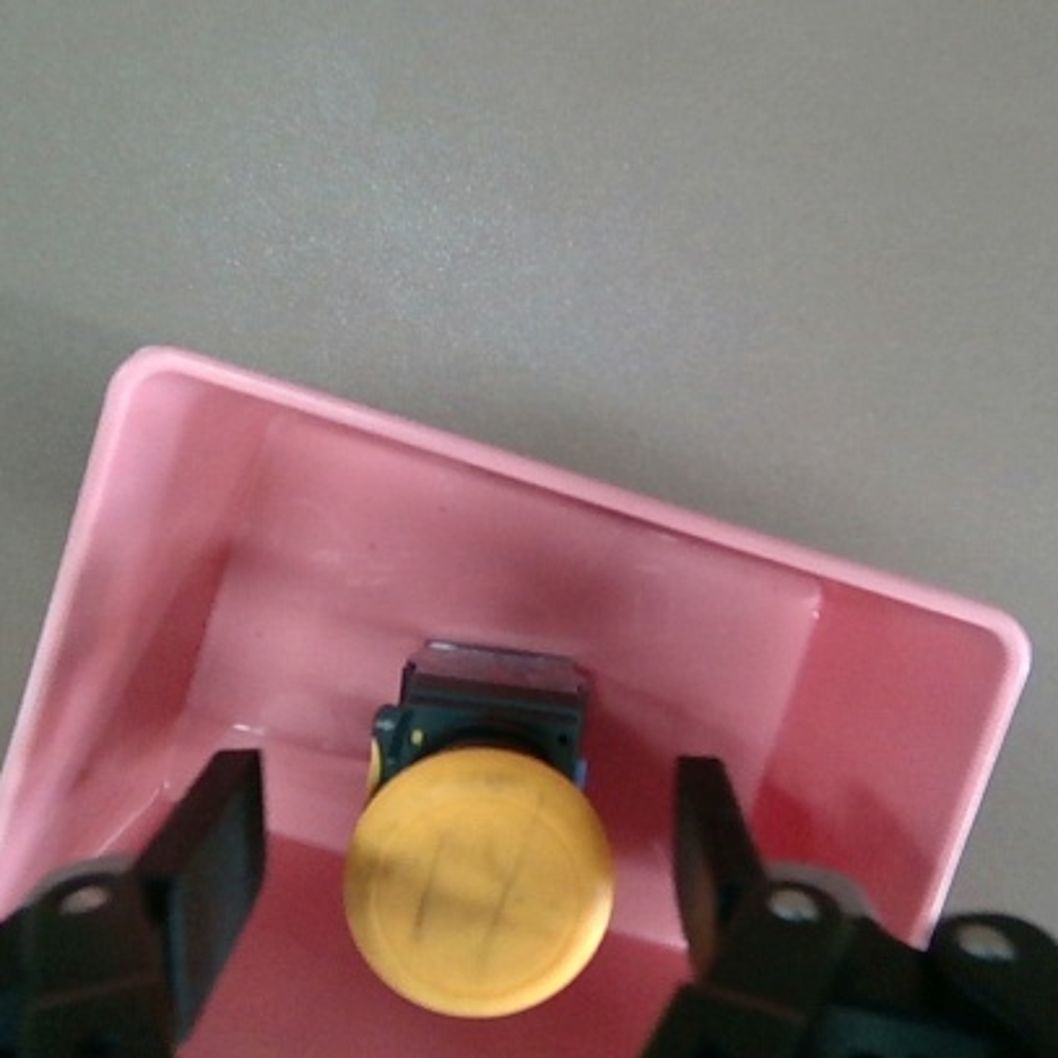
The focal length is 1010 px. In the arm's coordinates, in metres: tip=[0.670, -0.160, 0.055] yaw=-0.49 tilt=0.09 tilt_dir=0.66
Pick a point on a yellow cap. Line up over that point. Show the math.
Yellow cap: at (479, 882)
Spot straight below the gripper: (475, 804)
Offset right in the image: about 0.000 m
Offset up in the image: about -0.001 m
Image right, in the arm's axes = (cos(yaw), sin(yaw)) = (cos(-0.49), sin(-0.49)) = (0.882, -0.471)
Image up, in the arm's axes = (-sin(yaw), cos(yaw)) = (0.471, 0.882)
Move = offset right * image right + offset up * image up = 0.000 * (0.882, -0.471) + (-0.001) * (0.471, 0.882) = (0.000, -0.001) m
New position = tip + move = (0.670, -0.160) + (0.000, -0.001) = (0.670, -0.161) m
Distance to move = sqrt(0.000^2 + (-0.001)^2) = 0.001 m
Lined up before moving (within 0.02 m)? 0.001 < 0.02, so yes
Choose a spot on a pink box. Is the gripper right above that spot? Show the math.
Pink box: at (271, 539)
Spot straight below the gripper: (475, 804)
Offset right in the image: about -0.045 m
Offset up in the image: about 0.037 m
Image right, in the arm's axes = (cos(yaw), sin(yaw)) = (cos(-0.49), sin(-0.49)) = (0.882, -0.471)
Image up, in the arm's axes = (-sin(yaw), cos(yaw)) = (0.471, 0.882)
Move = offset right * image right + offset up * image up = -0.045 * (0.882, -0.471) + 0.037 * (0.471, 0.882) = (-0.022, 0.054) m
New position = tip + move = (0.670, -0.160) + (-0.022, 0.054) = (0.648, -0.106) m
Distance to move = sqrt((-0.022)^2 + 0.054^2) = 0.058 m
Lined up (within 0.02 m)? 0.058 >= 0.02, so no
